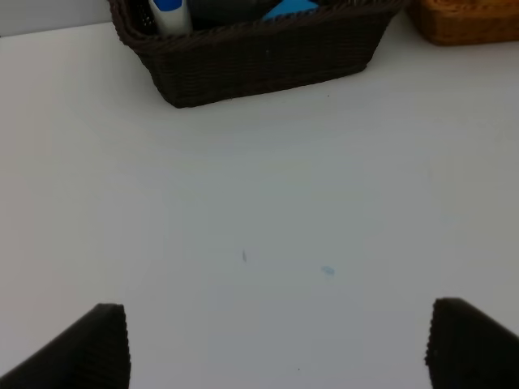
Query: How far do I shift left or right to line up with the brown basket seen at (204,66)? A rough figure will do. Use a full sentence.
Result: Seen from the wrist camera, the brown basket seen at (204,66) is offset from the fingertips by 58 mm to the left.
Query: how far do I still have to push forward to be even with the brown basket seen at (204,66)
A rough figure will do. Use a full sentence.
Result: Depth-wise, along the approach, the brown basket seen at (204,66) lies in front of the fingers by 382 mm.
